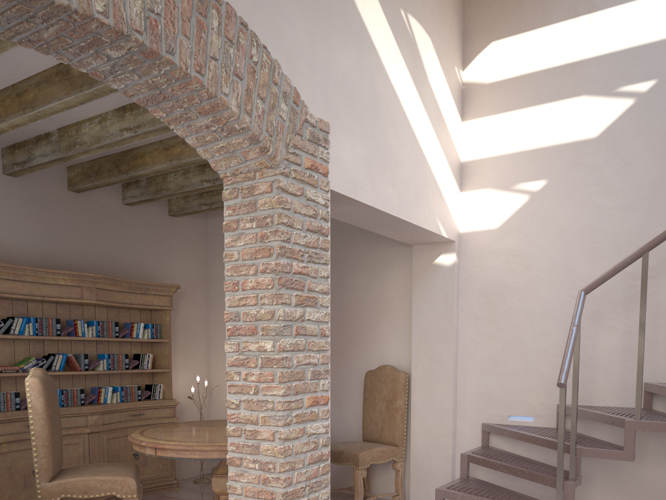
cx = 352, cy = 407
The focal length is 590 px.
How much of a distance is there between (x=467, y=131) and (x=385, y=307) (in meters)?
1.56

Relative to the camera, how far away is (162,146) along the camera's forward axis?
14.3 ft

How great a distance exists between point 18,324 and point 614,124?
4.64m

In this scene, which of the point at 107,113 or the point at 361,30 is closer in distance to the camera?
the point at 361,30

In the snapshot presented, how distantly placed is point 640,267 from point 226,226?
2888 mm

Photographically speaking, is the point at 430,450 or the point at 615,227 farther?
the point at 430,450

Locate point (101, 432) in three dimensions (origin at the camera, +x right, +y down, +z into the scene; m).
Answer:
(-2.15, 0.21, 5.05)

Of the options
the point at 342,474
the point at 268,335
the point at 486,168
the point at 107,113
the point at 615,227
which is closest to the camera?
the point at 268,335

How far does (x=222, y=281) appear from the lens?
6.31 meters

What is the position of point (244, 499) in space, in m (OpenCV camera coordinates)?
(-0.59, 0.50, 3.19)

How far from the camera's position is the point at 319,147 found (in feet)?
10.4

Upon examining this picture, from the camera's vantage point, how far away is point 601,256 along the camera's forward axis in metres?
4.29

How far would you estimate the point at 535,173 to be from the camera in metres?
4.49

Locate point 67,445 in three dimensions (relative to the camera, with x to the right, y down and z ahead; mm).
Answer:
(-2339, 311, 4838)

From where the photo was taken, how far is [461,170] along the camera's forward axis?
189 inches

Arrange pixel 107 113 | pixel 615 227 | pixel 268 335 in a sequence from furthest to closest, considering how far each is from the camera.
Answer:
pixel 615 227, pixel 107 113, pixel 268 335

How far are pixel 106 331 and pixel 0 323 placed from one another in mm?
907

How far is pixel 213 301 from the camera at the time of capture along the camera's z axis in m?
6.40

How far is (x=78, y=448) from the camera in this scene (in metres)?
4.89

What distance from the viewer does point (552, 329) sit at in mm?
4508

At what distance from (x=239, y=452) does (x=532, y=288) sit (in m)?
2.70

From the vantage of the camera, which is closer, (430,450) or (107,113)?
(107,113)

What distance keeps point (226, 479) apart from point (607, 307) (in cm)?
308
